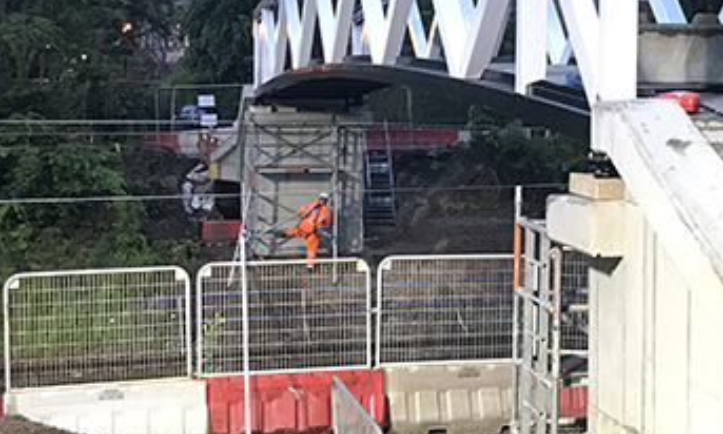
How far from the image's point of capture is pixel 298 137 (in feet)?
80.0

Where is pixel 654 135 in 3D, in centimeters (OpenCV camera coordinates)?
(183, -50, 600)

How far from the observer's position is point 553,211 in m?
7.20

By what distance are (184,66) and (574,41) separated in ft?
139

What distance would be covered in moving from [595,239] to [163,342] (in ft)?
26.3

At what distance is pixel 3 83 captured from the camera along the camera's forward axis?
92.7 ft

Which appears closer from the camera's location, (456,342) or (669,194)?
(669,194)

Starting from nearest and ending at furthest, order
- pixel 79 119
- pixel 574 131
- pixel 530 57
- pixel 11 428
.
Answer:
pixel 574 131, pixel 530 57, pixel 11 428, pixel 79 119

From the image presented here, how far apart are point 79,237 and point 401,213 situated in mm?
9605

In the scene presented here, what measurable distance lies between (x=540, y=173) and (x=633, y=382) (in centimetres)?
2832

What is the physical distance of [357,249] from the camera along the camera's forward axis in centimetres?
2457

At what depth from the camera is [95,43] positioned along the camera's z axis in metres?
31.8

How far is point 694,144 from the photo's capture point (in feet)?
19.4

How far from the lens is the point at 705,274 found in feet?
16.0

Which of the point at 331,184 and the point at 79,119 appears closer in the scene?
the point at 331,184

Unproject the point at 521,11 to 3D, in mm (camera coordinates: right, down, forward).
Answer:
(1469, -1891, 8909)

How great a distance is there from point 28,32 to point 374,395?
1994 centimetres

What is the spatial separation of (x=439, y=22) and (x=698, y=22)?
361 cm

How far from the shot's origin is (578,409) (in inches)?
466

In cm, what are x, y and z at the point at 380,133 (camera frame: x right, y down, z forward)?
(73, -303, 3610)

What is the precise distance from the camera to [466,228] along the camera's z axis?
1104 inches

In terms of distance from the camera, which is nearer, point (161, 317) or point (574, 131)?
point (574, 131)

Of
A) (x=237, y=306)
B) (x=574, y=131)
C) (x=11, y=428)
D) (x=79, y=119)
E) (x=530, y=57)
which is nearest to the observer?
(x=574, y=131)
